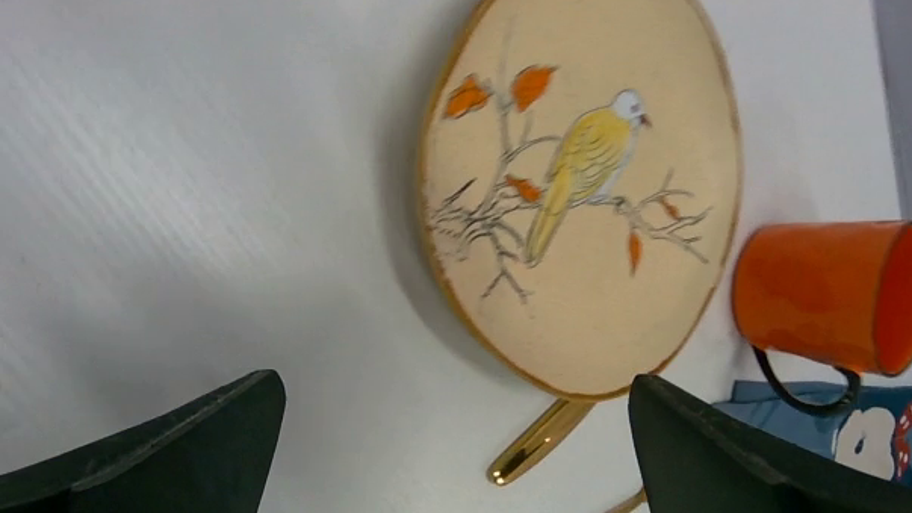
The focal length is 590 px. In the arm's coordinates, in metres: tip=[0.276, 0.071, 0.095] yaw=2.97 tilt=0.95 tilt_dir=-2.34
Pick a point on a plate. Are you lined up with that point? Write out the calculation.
Plate: pixel (583, 171)
Spot straight below the gripper: (317, 335)
Error right in the image ≈ 0.123 m
Error up in the image ≈ 0.065 m
Image right, in the arm's axes = (cos(yaw), sin(yaw)) = (cos(2.97), sin(2.97)) = (-0.985, 0.171)
Image up, in the arm's axes = (-sin(yaw), cos(yaw)) = (-0.171, -0.985)
Move = error right * image right + error up * image up = 0.123 * (-0.985, 0.171) + 0.065 * (-0.171, -0.985) = (-0.132, -0.043) m
Goal = tip + move = (0.276, 0.071) + (-0.132, -0.043) = (0.144, 0.028) m
Distance to move = sqrt((-0.132)^2 + (-0.043)^2) = 0.139 m
Lined up (within 0.02 m)? 0.139 >= 0.02, so no
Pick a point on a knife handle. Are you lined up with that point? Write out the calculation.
Knife handle: pixel (537, 441)
Spot straight below the gripper: (317, 335)
Error right in the image ≈ 0.106 m
Error up in the image ≈ -0.063 m
Image right, in the arm's axes = (cos(yaw), sin(yaw)) = (cos(2.97), sin(2.97)) = (-0.985, 0.171)
Image up, in the arm's axes = (-sin(yaw), cos(yaw)) = (-0.171, -0.985)
Move = error right * image right + error up * image up = 0.106 * (-0.985, 0.171) + (-0.063) * (-0.171, -0.985) = (-0.094, 0.080) m
Goal = tip + move = (0.276, 0.071) + (-0.094, 0.080) = (0.182, 0.151) m
Distance to move = sqrt((-0.094)^2 + 0.080^2) = 0.123 m
Lined up (within 0.02 m)? 0.123 >= 0.02, so no
